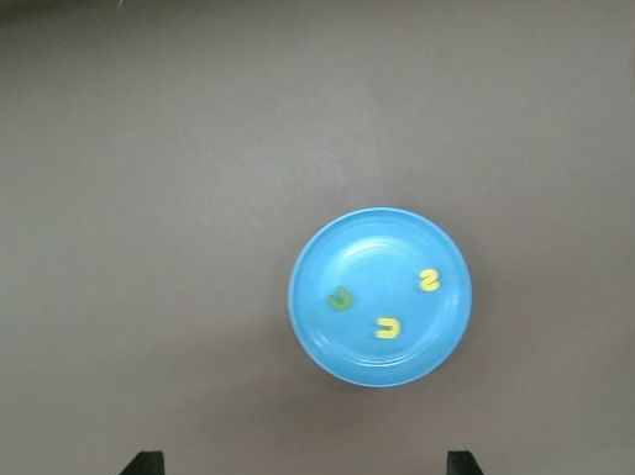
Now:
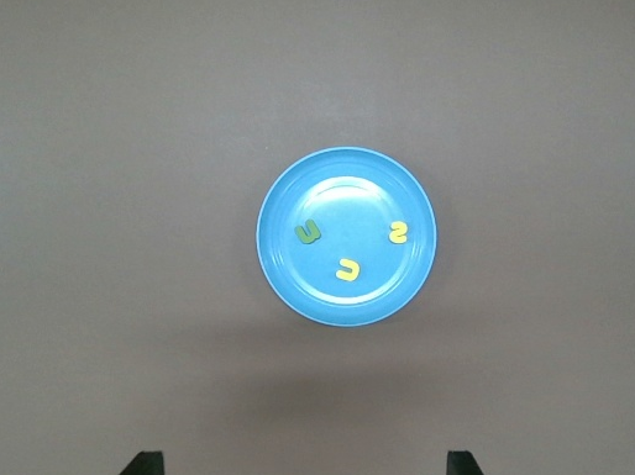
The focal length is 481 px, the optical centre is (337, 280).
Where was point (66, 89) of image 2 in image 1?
[72, 214]
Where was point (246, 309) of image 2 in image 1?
[294, 388]
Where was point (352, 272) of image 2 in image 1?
[392, 329]
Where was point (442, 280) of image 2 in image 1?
[482, 316]
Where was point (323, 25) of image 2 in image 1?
[310, 96]
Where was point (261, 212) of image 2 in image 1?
[291, 293]
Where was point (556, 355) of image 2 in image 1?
[611, 364]
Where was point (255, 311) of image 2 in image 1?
[303, 388]
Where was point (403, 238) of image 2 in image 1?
[435, 285]
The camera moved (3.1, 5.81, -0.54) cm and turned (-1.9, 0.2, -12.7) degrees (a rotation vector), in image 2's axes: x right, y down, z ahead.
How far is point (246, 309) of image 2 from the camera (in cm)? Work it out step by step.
Match in image 1: (294, 388)
Lens distortion: small
With the camera's turn undone = (294, 388) rotated by (1.9, -0.2, 12.7) degrees = (272, 359)
Disparity in y = 359 - 309 = 50 px
Pixels from centre = 359 - 280 = 79 px
Depth = (focal length * move down - pixels from centre * move ahead) / disparity = (481 * 5.81 - 79 * (-0.54)) / 50 = (2794.61 - (-42.66)) / 50 = 2837.27 / 50 = 56.7 cm
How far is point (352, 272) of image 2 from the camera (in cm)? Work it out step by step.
Match in image 1: (392, 329)
Lens distortion: small
With the camera's turn undone = (392, 329) rotated by (1.9, -0.2, 12.7) degrees = (380, 324)
Disparity in y = 324 - 272 = 52 px
Pixels from centre = 324 - 280 = 44 px
Depth = (focal length * move down - pixels from centre * move ahead) / disparity = (481 * 5.81 - 44 * (-0.54)) / 52 = (2794.61 - (-23.76)) / 52 = 2818.37 / 52 = 54.2 cm
